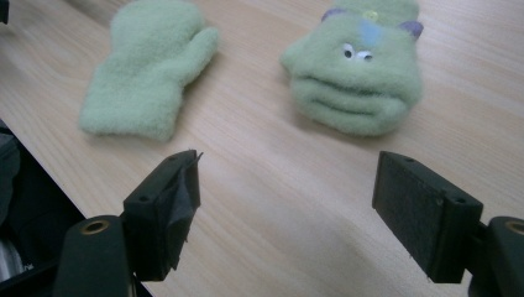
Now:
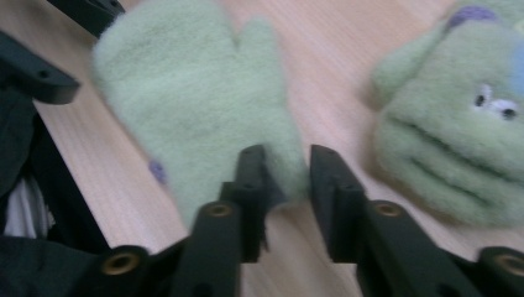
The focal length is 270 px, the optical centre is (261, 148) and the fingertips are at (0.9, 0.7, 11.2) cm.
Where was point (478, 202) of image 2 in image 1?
[369, 116]
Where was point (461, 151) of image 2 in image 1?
[344, 83]
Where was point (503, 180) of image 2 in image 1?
[375, 94]
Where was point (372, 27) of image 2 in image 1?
[278, 39]
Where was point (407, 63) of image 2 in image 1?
[301, 48]
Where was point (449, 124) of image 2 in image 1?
[330, 68]
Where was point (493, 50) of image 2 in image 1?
[345, 24]
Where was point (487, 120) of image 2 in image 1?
[355, 63]
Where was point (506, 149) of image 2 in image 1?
[369, 74]
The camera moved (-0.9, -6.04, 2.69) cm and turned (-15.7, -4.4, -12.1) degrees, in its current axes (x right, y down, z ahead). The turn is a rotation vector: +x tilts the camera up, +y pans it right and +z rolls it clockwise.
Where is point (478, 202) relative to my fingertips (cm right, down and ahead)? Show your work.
In image 1: (369, 116)
Lens distortion: small
Corrected for the turn = (369, 116) rotated by (15.7, 4.4, 12.1) degrees = (415, 63)
Disparity in y = 63 - 202 = -139 px
Pixels from centre = 63 - 148 = -85 px
Depth = (focal length * move down - pixels from centre * move ahead) / disparity = (270 * (-6.04) - (-85) * 2.69) / (-139) = (-1630.8 - (-228.65)) / (-139) = -1402.15 / (-139) = 10.1 cm
Right of the camera = (x - centre x) * depth / focal length = (478 - 261) * 10.1 / 270 = 8.1 cm
Down from the camera = (y - centre y) * depth / focal length = (202 - 148) * 10.1 / 270 = 2.0 cm
From the fingertips = (right, down, depth) - fingertips = (8.1, 2.0, 10.1) - (0.9, 0.7, 11.2) = (7.2, 1.3, -1.1) cm
Would the fingertips close on that exact spot? no
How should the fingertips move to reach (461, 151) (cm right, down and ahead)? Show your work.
In image 1: (344, 83)
Lens distortion: small
Corrected for the turn = (344, 83) rotated by (15.7, 4.4, 12.1) degrees = (399, 19)
Disparity in y = 19 - 151 = -132 px
Pixels from centre = 19 - 148 = -129 px
Depth = (focal length * move down - pixels from centre * move ahead) / disparity = (270 * (-6.04) - (-129) * 2.69) / (-132) = (-1630.8 - (-347.01)) / (-132) = -1283.79 / (-132) = 9.7 cm
Right of the camera = (x - centre x) * depth / focal length = (461 - 261) * 9.7 / 270 = 7.2 cm
Down from the camera = (y - centre y) * depth / focal length = (151 - 148) * 9.7 / 270 = 0.1 cm
From the fingertips = (right, down, depth) - fingertips = (7.2, 0.1, 9.7) - (0.9, 0.7, 11.2) = (6.3, -0.6, -1.5) cm
Would the fingertips close on that exact spot? no
